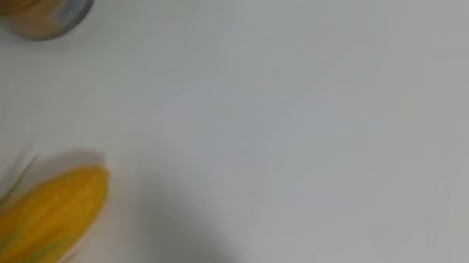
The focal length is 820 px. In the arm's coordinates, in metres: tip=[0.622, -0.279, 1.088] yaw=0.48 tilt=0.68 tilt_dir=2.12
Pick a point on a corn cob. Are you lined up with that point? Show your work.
Corn cob: pixel (13, 244)
Spot straight below the gripper: (288, 252)
Error right in the image ≈ -0.141 m
Error up in the image ≈ 0.005 m
Image right, in the arm's axes = (cos(yaw), sin(yaw)) = (cos(0.48), sin(0.48)) = (0.887, 0.462)
Image up, in the arm's axes = (-sin(yaw), cos(yaw)) = (-0.462, 0.887)
Move = error right · image right + error up · image up = -0.141 · (0.887, 0.462) + 0.005 · (-0.462, 0.887) = (-0.127, -0.061) m
New position = tip + move = (0.622, -0.279) + (-0.127, -0.061) = (0.495, -0.340) m
Distance to move = √((-0.127)² + (-0.061)²) = 0.141 m
Lined up (within 0.02 m)? 0.141 ≥ 0.02, so no
